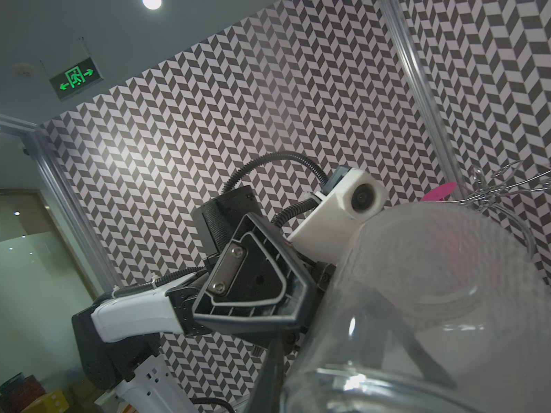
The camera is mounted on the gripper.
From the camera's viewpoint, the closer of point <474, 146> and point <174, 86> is point <474, 146>.
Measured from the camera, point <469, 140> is 566 mm away.
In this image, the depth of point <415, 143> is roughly 647 mm.
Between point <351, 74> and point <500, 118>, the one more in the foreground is point <500, 118>.
